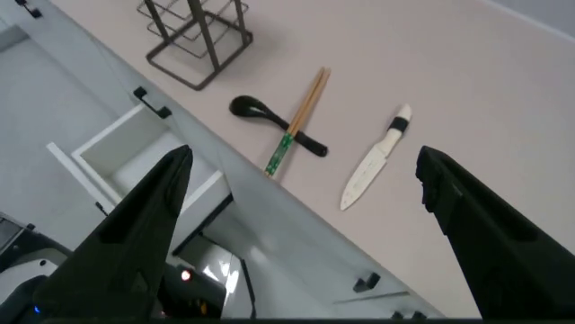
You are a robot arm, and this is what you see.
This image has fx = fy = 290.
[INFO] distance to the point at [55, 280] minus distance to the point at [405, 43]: -42 centimetres
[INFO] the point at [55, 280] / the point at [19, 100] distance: 168 centimetres
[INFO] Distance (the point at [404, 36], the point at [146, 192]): 51 centimetres
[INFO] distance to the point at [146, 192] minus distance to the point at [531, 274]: 3 centimetres
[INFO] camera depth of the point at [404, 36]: 49 centimetres
